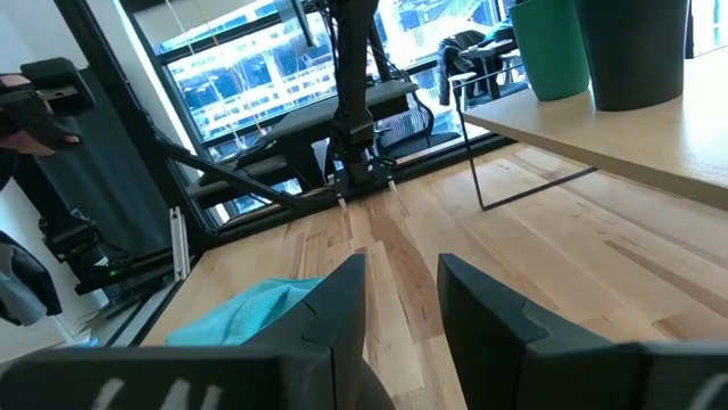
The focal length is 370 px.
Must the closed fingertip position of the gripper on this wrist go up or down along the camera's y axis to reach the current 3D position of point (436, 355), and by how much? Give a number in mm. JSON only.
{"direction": "down", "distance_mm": 115}

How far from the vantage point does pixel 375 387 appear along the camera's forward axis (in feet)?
0.676

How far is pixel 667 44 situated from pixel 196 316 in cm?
61.2

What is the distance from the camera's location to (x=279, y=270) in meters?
0.587

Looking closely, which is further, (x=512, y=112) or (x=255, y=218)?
(x=255, y=218)

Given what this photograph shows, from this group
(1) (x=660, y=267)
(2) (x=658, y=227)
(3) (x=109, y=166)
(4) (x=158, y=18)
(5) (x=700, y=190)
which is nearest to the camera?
(5) (x=700, y=190)

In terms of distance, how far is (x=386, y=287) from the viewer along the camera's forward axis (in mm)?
449

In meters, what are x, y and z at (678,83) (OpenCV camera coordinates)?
(0.242, -0.096, 0.288)

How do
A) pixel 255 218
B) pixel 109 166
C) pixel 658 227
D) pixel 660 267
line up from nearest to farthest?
1. pixel 660 267
2. pixel 658 227
3. pixel 255 218
4. pixel 109 166

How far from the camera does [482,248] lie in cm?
45.6

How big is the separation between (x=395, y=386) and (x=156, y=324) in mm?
417

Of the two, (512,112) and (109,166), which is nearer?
(512,112)

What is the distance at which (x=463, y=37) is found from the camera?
3.415m

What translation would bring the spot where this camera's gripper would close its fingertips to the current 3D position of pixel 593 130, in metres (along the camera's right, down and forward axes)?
(0.161, -0.077, 0.175)

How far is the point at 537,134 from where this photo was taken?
31.5 centimetres

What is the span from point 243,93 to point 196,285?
3.146 meters

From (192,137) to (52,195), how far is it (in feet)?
9.995

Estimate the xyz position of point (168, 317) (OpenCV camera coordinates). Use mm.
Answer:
(-309, 170, 557)

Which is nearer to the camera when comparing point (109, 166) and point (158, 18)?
point (109, 166)

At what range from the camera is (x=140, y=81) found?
3.166 meters

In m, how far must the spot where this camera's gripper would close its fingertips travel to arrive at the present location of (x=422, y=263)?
0.371

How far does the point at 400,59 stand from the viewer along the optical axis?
11.367 ft

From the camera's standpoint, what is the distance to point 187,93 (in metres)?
3.368

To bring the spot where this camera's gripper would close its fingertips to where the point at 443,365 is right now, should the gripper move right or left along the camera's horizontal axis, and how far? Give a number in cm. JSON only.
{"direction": "right", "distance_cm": 5.1}

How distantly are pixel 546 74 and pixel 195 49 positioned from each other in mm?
3610

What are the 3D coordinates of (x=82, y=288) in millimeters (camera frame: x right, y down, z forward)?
(-625, 180, 787)

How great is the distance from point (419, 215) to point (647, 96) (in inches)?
14.35
